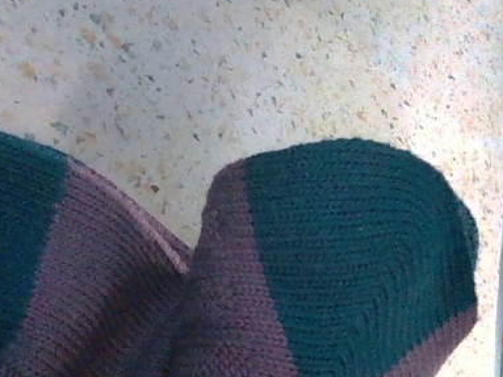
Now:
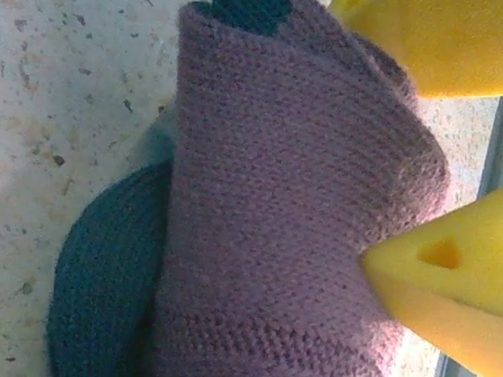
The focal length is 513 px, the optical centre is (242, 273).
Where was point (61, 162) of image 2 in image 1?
[156, 189]
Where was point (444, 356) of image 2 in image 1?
[502, 312]
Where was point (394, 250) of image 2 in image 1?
moved
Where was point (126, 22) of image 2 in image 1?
[183, 72]
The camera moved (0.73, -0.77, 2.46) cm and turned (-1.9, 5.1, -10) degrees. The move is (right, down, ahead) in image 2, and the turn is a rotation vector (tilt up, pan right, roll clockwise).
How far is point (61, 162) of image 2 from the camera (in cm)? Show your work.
In image 1: (156, 189)
Lens distortion: small
Without the rotation = (156, 189) rotated by (1.9, -5.1, 10) degrees = (126, 152)
Parallax in x = 126 - 61 = 65 px
Pixels from centre = 126 - 242 = -116 px
Depth = (focal length · move right - pixels from centre · move ahead) / parallax = (513 · 0.73 - (-116) · 2.46) / 65 = (374.49 - (-285.36)) / 65 = 659.85 / 65 = 10.2 cm
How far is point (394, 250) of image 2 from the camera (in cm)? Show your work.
In image 1: it moved, so can't triangulate
Estimated depth ≈ 7.6 cm
